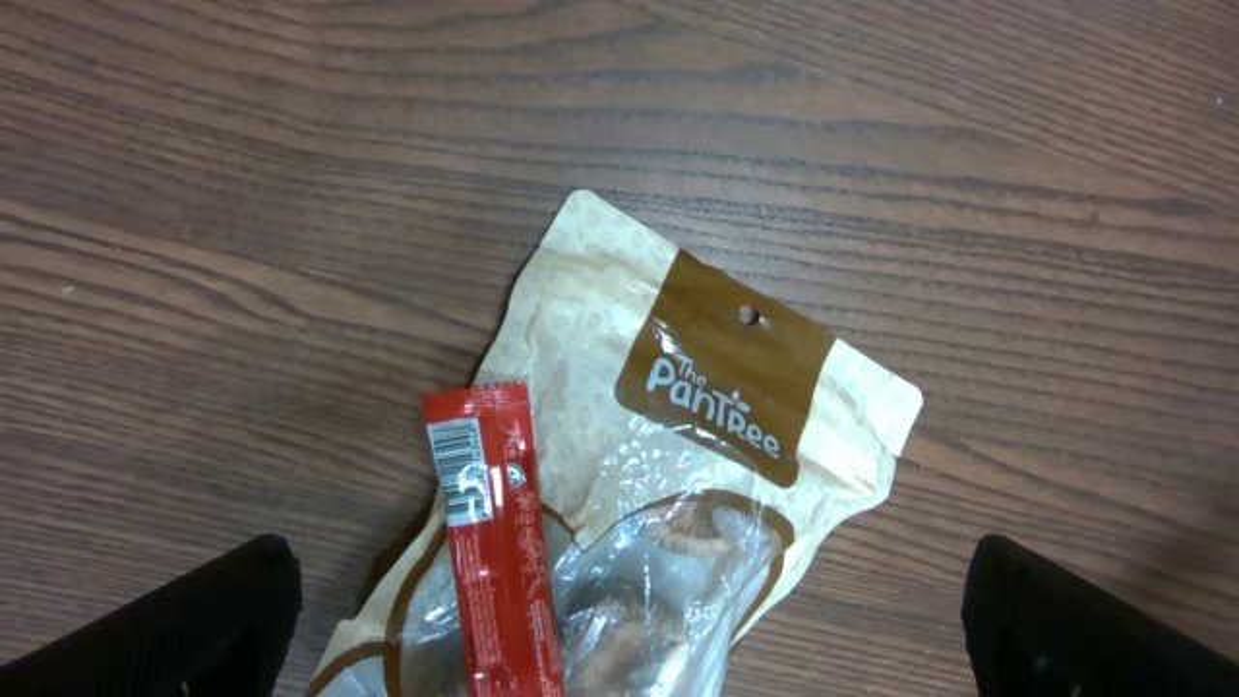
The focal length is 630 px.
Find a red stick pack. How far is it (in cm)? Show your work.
Location: (492, 543)
Edge pixels: (452, 549), (542, 538)
Size in pixels = sqrt((542 - 452)**2 + (549 - 538)**2) = 91 px
Physical size ~ 2.8 cm
Distance from the camera = focal length * physical size / size in pixels = 630 * 2.8 / 91 = 19.4 cm
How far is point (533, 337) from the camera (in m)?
0.205
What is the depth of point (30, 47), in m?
0.198
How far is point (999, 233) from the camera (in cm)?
24.7
